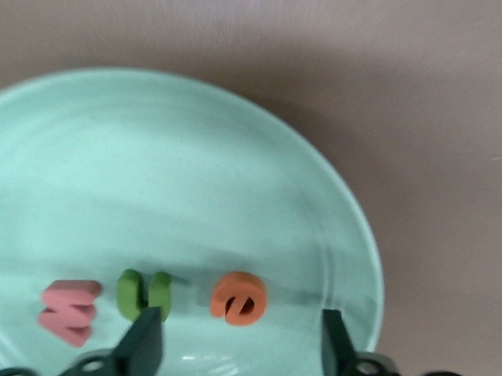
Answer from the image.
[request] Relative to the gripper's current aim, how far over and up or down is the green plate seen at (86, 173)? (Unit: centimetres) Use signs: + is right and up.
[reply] [-6.7, 6.3]
